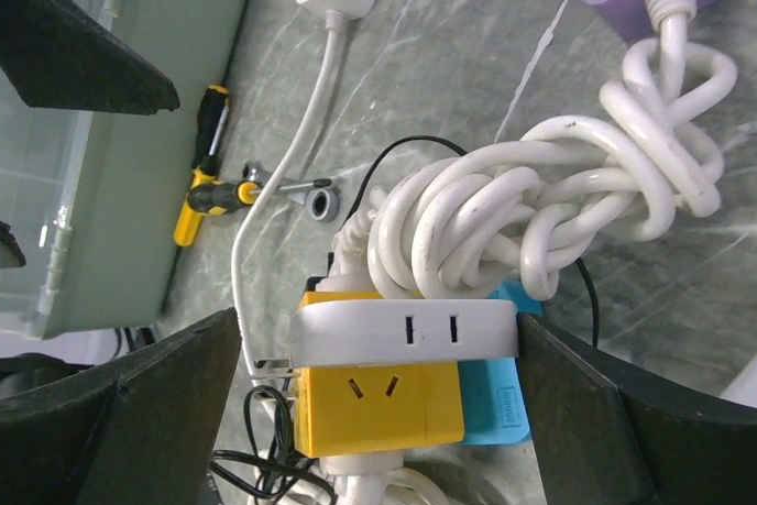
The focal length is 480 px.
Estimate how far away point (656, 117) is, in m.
0.137
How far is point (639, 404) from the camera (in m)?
0.074
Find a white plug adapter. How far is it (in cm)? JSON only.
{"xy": [359, 330], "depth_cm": 12.1}
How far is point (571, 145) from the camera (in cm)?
14.7
